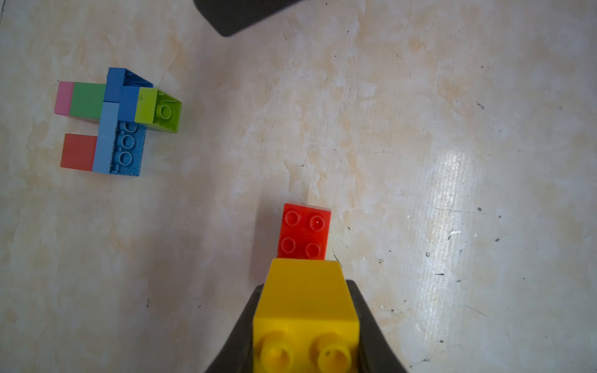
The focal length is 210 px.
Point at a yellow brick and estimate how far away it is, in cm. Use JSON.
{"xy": [305, 320], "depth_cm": 6.3}
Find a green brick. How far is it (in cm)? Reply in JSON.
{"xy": [158, 106], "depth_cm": 19.9}
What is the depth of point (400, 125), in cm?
18.7
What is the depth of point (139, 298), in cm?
21.8
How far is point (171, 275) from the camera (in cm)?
21.3
